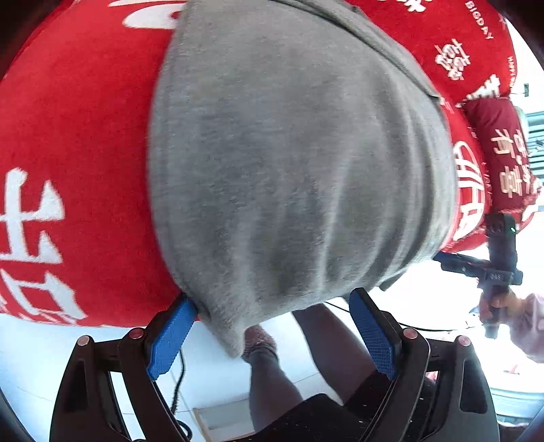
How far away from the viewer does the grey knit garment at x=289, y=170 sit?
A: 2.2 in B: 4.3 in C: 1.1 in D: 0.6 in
B
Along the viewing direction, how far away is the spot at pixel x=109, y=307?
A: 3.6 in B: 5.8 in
A
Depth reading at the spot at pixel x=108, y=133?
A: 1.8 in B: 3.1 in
B
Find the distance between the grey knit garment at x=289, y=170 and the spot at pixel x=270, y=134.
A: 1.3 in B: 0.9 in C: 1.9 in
B
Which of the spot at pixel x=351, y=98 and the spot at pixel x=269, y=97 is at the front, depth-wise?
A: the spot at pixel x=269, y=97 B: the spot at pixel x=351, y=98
A
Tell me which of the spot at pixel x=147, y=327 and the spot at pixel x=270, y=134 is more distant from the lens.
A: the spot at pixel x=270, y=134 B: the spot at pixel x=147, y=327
A
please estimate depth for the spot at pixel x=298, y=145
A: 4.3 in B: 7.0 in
A
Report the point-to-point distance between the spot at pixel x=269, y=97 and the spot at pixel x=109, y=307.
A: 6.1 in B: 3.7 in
A
